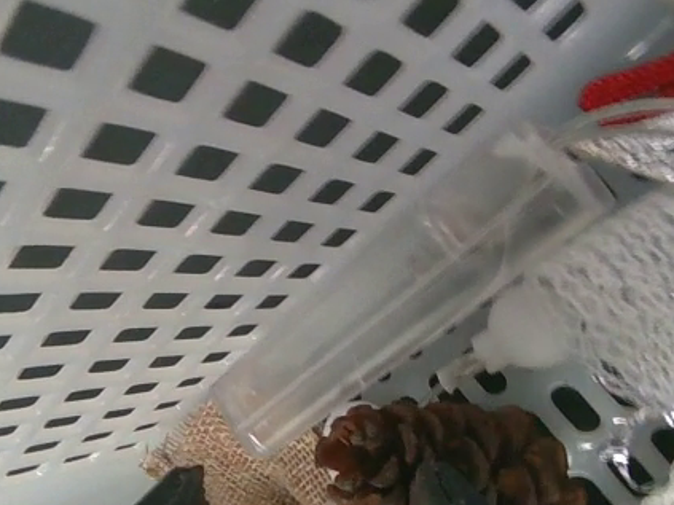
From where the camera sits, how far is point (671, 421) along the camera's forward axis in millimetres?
101

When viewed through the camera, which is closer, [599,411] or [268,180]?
[268,180]

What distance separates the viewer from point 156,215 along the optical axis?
86 millimetres

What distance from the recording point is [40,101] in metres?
0.06

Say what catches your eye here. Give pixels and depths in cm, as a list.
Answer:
- basket (78,214): 7.7 cm
- pinecone (477,453): 9.9 cm

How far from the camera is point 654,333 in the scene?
9.9cm

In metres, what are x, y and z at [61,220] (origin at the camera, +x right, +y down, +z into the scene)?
(-0.034, -0.004, 0.076)

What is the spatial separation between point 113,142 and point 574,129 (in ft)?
0.24

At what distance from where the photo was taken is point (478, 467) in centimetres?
9.8

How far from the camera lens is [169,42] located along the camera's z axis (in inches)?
2.47

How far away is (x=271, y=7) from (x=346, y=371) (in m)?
0.07

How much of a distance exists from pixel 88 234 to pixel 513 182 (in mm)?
64

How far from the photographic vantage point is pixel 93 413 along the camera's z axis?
0.13 metres

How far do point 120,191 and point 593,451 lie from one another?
98 millimetres

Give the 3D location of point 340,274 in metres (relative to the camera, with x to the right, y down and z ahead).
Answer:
(0.000, 0.004, 0.122)

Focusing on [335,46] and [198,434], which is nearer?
[335,46]

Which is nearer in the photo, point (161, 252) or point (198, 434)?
point (161, 252)

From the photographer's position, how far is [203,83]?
0.229 ft
